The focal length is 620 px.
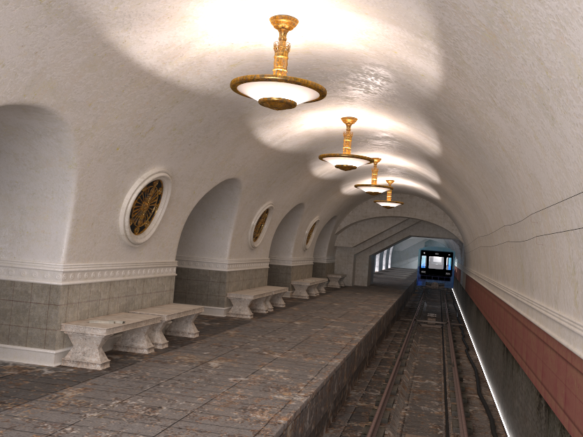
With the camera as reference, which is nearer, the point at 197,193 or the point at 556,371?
the point at 556,371

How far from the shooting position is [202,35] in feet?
21.9

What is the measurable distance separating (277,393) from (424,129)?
507 centimetres

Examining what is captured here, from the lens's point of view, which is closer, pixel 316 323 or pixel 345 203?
pixel 316 323

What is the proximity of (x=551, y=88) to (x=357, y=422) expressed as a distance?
279 inches

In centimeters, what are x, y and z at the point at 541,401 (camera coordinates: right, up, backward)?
(283, -208, -696)

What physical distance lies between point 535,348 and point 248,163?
663 centimetres

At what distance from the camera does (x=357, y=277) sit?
27.8 m

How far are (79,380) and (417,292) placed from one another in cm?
3693

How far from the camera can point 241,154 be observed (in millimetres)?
11248

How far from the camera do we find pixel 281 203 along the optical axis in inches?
628

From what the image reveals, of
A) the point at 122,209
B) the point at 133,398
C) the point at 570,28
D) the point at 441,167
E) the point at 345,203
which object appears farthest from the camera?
the point at 345,203

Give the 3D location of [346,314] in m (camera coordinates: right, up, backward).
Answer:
(1.39, -2.41, -15.55)

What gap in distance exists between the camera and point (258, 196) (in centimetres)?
1395

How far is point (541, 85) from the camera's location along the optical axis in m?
4.03

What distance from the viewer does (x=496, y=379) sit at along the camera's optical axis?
38.9 ft

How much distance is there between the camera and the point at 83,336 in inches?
301

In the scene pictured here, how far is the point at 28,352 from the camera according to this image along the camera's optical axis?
767cm

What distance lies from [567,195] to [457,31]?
5.02ft

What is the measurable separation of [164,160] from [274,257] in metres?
10.6

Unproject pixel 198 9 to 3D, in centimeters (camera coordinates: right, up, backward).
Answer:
(-91, 205, -606)

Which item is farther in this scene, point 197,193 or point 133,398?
point 197,193

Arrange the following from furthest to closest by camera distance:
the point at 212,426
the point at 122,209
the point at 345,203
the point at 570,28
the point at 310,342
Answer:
1. the point at 345,203
2. the point at 310,342
3. the point at 122,209
4. the point at 212,426
5. the point at 570,28
